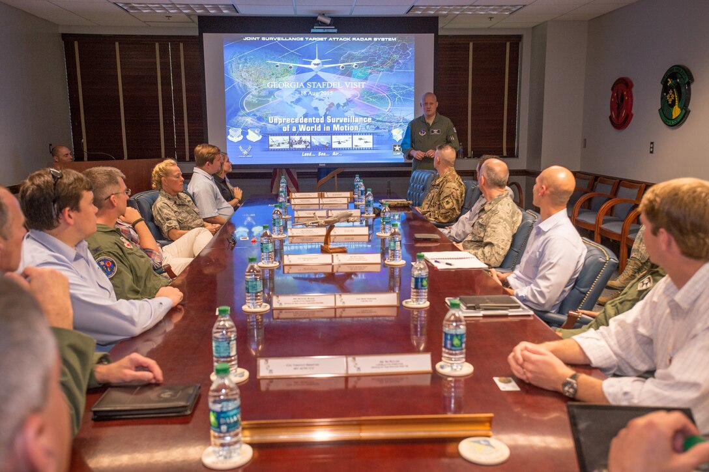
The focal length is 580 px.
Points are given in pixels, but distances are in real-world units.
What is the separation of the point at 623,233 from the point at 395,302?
391 cm

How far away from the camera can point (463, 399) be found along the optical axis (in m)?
1.41

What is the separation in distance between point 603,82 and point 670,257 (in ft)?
22.2

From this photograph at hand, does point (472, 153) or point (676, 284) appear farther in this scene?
point (472, 153)

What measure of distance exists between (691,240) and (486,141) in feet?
24.8

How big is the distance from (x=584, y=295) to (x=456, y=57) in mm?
6678

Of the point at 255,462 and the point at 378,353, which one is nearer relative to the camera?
the point at 255,462

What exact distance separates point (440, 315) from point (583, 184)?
647 centimetres

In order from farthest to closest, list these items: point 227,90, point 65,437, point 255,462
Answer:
point 227,90 → point 255,462 → point 65,437

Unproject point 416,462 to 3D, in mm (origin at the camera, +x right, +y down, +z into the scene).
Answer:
(122, 449, 1157)

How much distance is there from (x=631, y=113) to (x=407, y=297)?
5647mm

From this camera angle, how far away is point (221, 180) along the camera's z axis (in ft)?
21.0

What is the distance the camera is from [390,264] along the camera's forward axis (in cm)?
282

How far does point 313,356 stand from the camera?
5.36ft

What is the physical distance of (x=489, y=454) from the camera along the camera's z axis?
1181mm

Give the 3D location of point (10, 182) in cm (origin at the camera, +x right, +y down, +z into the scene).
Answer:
(-400, -62, 678)

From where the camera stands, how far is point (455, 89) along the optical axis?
28.3 feet

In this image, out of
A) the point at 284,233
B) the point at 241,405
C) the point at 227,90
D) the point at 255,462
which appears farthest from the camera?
the point at 227,90

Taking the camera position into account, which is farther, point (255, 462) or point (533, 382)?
point (533, 382)

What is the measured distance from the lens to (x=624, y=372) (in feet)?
5.77

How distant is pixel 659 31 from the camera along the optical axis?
6.18 metres

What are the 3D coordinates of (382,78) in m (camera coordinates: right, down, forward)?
(0.37, -2.04, 7.58)

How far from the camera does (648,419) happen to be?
0.87m
